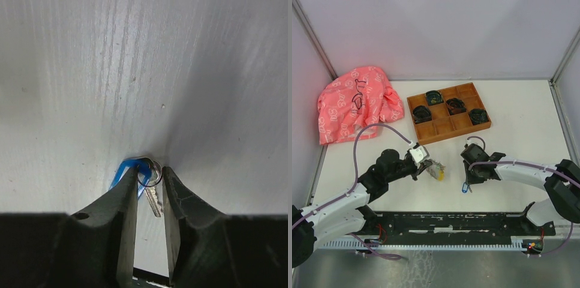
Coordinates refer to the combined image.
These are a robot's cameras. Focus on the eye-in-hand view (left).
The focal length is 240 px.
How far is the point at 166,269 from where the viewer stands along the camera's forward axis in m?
0.204

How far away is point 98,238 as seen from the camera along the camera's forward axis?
46 millimetres

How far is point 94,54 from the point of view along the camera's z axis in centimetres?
12.2

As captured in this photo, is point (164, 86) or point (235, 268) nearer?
point (235, 268)

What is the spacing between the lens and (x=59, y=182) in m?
0.177

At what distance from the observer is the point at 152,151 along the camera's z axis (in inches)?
5.69

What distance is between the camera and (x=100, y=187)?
170mm

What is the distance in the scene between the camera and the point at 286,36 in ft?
0.324

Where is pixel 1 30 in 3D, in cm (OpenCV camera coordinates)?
(-7.6, -6.1, 12.7)

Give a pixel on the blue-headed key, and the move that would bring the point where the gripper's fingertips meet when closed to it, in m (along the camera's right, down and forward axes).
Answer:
(145, 171), offset (-0.003, 0.000, 0.001)

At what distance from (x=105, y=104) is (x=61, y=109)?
3.0 centimetres

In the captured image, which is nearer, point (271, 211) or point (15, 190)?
point (271, 211)

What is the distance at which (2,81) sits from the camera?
0.143 metres

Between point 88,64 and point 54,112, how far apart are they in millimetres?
40

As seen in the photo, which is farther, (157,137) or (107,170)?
(107,170)

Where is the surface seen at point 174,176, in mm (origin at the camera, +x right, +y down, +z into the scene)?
(16, 17, 123)

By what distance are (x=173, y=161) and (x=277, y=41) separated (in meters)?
0.082

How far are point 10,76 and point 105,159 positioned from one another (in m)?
0.074
